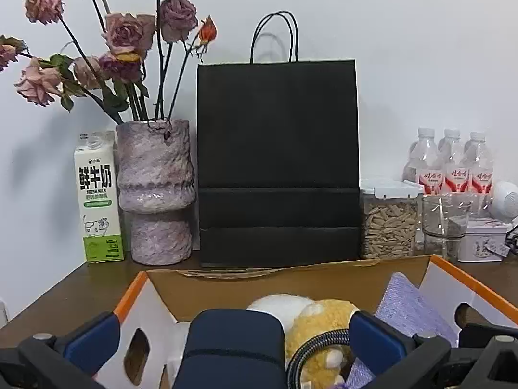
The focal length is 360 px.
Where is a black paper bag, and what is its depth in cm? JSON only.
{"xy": [277, 164], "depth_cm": 55.2}
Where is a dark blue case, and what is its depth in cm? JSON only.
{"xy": [232, 355], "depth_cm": 22.4}
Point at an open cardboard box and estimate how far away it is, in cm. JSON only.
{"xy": [484, 288], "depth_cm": 27.5}
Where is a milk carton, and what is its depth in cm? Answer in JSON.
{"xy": [98, 202], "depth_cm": 60.4}
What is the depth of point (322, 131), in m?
0.53
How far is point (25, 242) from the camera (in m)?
0.75
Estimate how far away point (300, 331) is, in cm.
27.9
